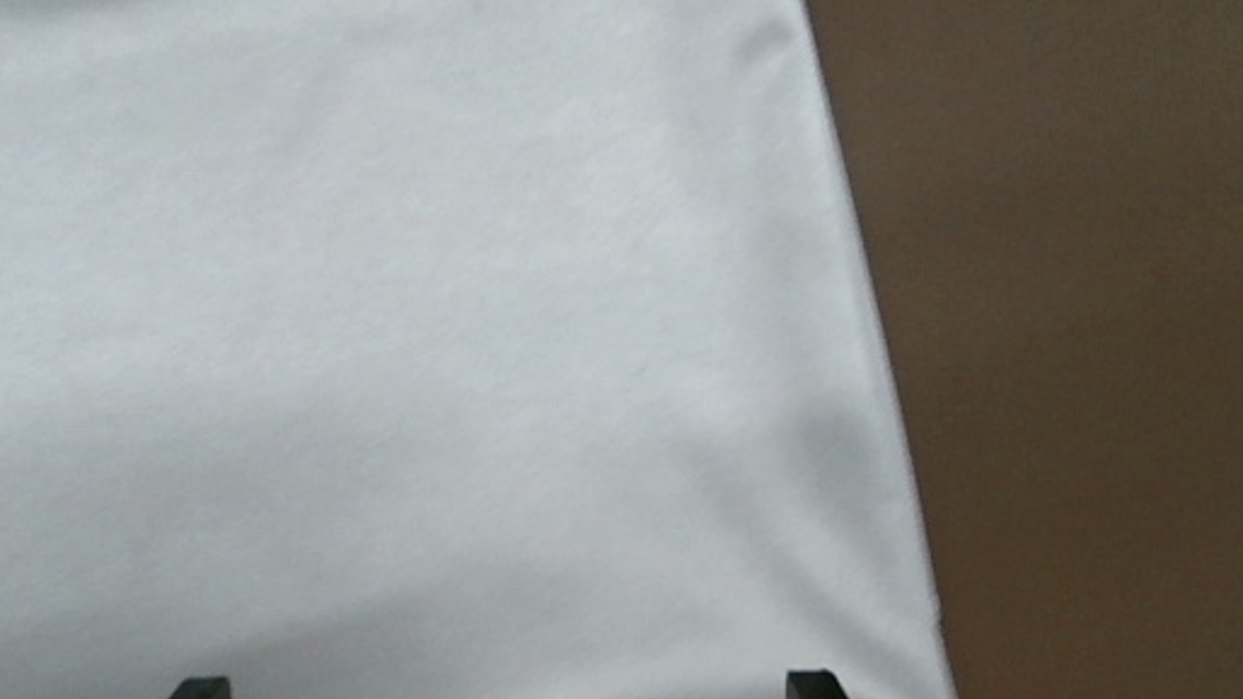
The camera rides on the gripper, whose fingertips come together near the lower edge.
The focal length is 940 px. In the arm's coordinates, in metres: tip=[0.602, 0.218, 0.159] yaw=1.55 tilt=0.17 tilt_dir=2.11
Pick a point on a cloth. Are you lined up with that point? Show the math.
Cloth: at (334, 301)
Where the gripper would land: (470, 508)
Offset right in the picture ≈ -0.043 m
Offset up in the picture ≈ 0.070 m
Picture right, in the arm's axes = (cos(yaw), sin(yaw)) = (cos(1.55), sin(1.55)) = (0.021, 1.000)
Picture up, in the arm's axes = (-sin(yaw), cos(yaw)) = (-1.000, 0.021)
Move = offset right × picture right + offset up × picture up = -0.043 × (0.021, 1.000) + 0.070 × (-1.000, 0.021) = (-0.071, -0.042) m
New position = tip + move = (0.602, 0.218) + (-0.071, -0.042) = (0.531, 0.176) m
Length of the move = √((-0.071)² + (-0.042)²) = 0.082 m
Lined up (within 0.02 m)? 0.082 ≥ 0.02, so no
